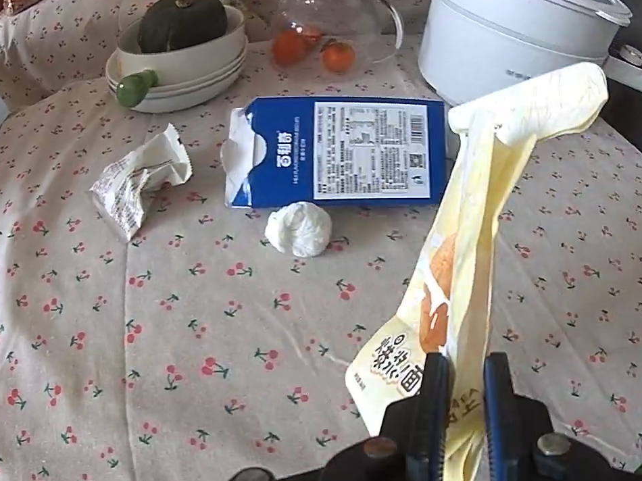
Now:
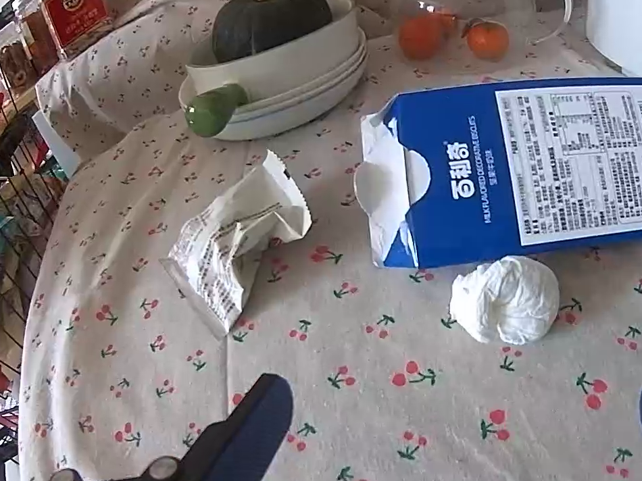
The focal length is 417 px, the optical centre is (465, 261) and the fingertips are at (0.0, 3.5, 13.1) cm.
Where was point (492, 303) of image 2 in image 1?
[287, 227]
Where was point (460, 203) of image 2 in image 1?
[281, 169]
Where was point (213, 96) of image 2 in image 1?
[137, 79]
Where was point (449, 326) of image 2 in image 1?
[265, 245]
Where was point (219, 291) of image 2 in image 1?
[126, 213]
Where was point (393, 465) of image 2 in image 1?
[221, 319]
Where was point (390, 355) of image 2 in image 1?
[227, 258]
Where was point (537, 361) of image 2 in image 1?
[313, 269]
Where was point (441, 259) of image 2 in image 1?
[265, 203]
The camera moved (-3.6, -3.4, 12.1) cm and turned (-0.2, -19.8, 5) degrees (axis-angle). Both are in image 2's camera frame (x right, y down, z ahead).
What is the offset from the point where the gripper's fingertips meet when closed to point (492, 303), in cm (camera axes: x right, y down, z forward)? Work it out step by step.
In image 1: (287, 227)
Lens distortion: small
Without the rotation = (287, 227) rotated by (0.2, 19.8, -5) degrees = (439, 237)
Shift in y = 237 - 303 = -66 px
Pixels from centre = 237 - 261 = -24 px
Depth = (focal length * move down - pixels from centre * move ahead) / shift = (417 * (-3.4) - (-24) * 12.1) / (-66) = (-1417.8 - (-290.4)) / (-66) = -1127.4 / (-66) = 17.1 cm
Right of the camera = (x - centre x) * depth / focal length = (492 - 465) * 17.1 / 417 = 1.1 cm
Down from the camera = (y - centre y) * depth / focal length = (303 - 261) * 17.1 / 417 = 1.7 cm
Offset = (right, down, depth) - fingertips = (1.1, 1.7, 17.1) - (0.0, 3.5, 13.1) = (1.1, -1.8, 4.0) cm
Between the fingers? no
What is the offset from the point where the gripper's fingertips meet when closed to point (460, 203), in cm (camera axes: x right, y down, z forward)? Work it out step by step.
In image 1: (281, 169)
Lens distortion: too large to triangulate
Depth ~ 19.1 cm
Right of the camera = (x - centre x) * depth / focal length = (460 - 465) * 19.1 / 417 = -0.2 cm
Down from the camera = (y - centre y) * depth / focal length = (203 - 261) * 19.1 / 417 = -2.7 cm
Offset = (right, down, depth) - fingertips = (-0.2, -2.7, 19.1) - (0.0, 3.5, 13.1) = (-0.2, -6.2, 6.0) cm
Between the fingers? no
